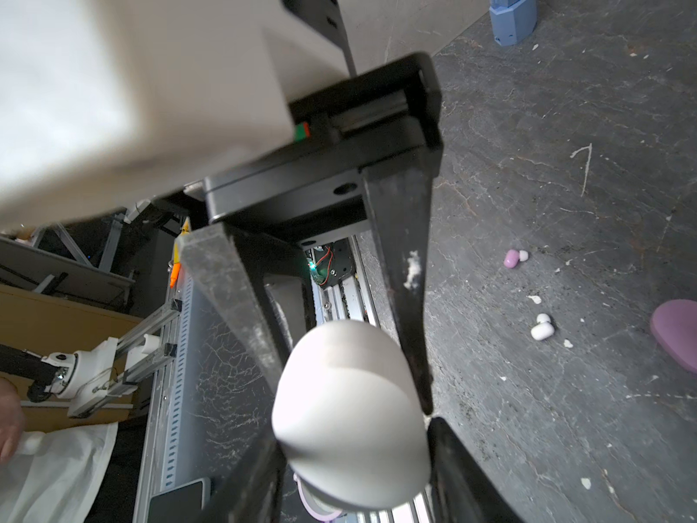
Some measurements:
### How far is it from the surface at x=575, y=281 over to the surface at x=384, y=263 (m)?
about 0.32 meters

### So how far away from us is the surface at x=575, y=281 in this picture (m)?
about 0.31 meters

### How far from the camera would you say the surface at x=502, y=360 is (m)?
about 0.32 meters

